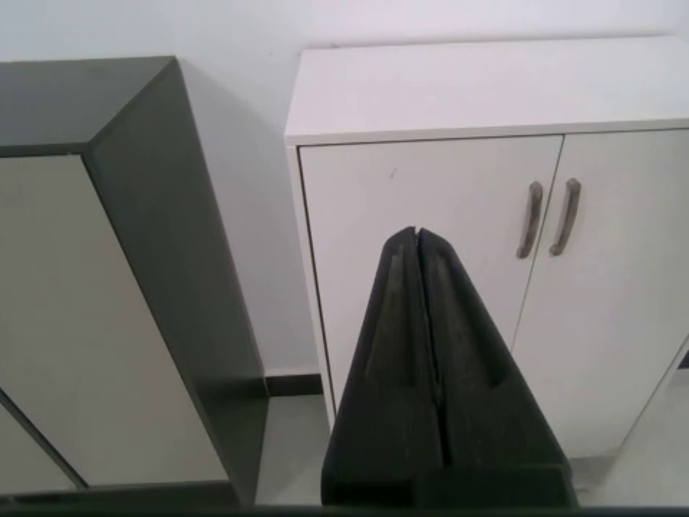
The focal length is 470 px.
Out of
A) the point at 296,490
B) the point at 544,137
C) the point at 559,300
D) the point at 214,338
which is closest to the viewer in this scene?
the point at 544,137

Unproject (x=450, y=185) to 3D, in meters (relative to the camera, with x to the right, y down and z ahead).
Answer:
(0.098, -0.067, 0.430)

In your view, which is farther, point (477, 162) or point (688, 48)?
point (688, 48)

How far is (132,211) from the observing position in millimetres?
484

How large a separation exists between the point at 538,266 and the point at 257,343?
60.9 cm

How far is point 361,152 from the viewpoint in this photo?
408 millimetres

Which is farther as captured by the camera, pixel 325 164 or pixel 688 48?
pixel 688 48

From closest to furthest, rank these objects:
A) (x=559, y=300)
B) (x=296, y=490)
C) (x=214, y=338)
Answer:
(x=559, y=300), (x=214, y=338), (x=296, y=490)

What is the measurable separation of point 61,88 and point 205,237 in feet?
0.806

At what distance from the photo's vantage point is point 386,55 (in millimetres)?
557

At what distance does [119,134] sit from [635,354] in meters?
0.664

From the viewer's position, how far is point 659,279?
0.514 m

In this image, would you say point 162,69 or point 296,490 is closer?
point 162,69

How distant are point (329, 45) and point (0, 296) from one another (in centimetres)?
46.5

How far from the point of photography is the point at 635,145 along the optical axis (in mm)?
412

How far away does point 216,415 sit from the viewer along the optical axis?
2.301ft

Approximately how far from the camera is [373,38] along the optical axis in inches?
23.14

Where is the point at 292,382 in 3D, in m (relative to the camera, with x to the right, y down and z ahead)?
(-0.110, 0.263, 1.004)

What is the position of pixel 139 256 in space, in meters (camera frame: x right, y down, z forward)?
(-0.208, -0.002, 0.495)

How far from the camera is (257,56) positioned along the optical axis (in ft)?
1.988

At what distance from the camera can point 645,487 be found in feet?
2.742

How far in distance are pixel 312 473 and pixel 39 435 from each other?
0.450 metres

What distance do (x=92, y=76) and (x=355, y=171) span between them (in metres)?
0.347
